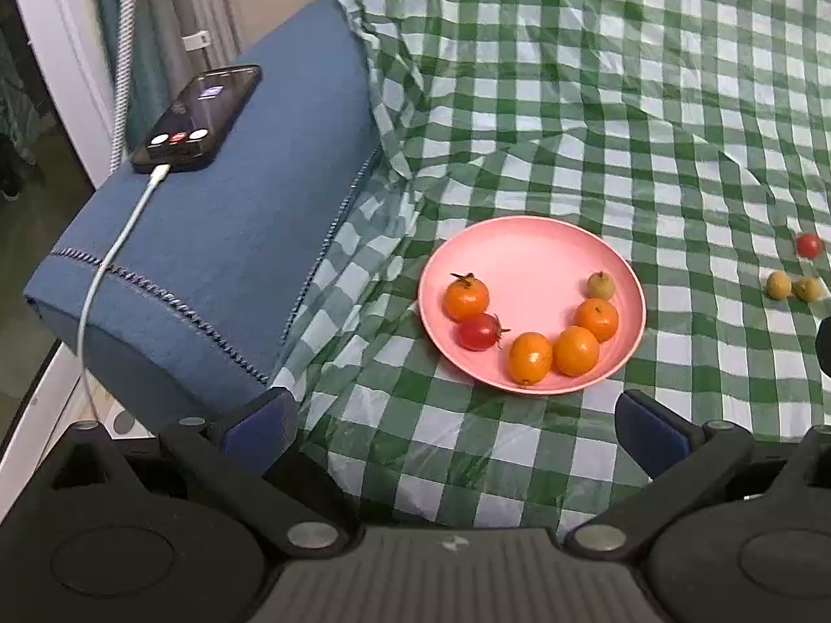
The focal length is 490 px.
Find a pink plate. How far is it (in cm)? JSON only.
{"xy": [525, 256], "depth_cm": 47.0}
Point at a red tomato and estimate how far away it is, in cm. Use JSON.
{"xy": [479, 330], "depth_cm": 39.4}
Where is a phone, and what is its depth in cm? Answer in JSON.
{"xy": [199, 118], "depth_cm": 35.7}
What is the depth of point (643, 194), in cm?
54.6
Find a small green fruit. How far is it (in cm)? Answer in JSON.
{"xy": [601, 284], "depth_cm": 42.6}
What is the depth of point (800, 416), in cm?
33.6
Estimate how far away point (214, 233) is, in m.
0.310
